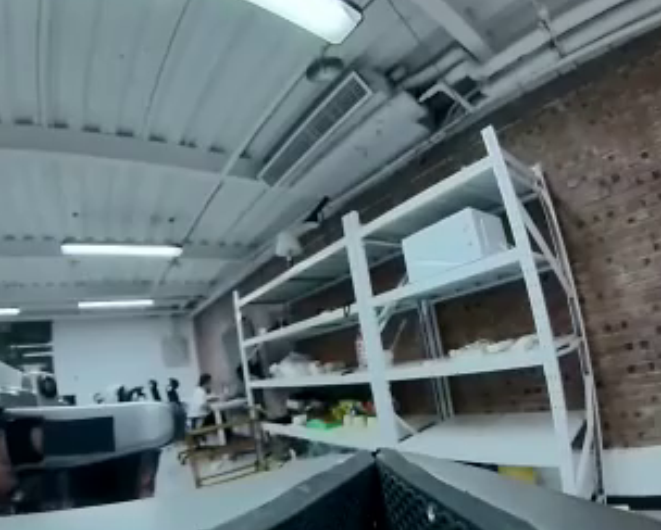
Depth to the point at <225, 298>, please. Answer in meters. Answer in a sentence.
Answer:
The distance between the camera and the point at <225, 298> comes out to 5.75 m.
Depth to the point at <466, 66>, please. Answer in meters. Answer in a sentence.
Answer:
The distance between the camera and the point at <466, 66> comes out to 1.67 m.
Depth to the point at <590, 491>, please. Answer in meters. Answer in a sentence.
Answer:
The distance between the camera and the point at <590, 491> comes out to 1.18 m.
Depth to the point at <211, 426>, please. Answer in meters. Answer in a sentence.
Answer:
The distance between the camera and the point at <211, 426> comes out to 3.95 m.
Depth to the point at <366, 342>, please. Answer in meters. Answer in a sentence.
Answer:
The distance between the camera and the point at <366, 342> comes out to 1.88 m.
